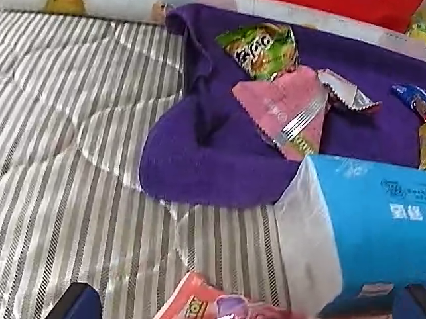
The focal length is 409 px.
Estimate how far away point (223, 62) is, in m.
0.356
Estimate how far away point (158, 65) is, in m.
0.344
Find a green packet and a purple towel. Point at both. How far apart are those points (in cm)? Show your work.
Green packet: at (260, 49), depth ≈ 33.1 cm
Purple towel: at (188, 154), depth ≈ 23.1 cm
Difference in the image plane ≈ 10.5 cm
Depth difference = 33.1 − 23.1 = 10.0 cm
Distance = √(difference in the image plane² + depth difference²) = √(10.5² + 10.0²) = 14.5 cm
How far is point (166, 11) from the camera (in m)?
0.366
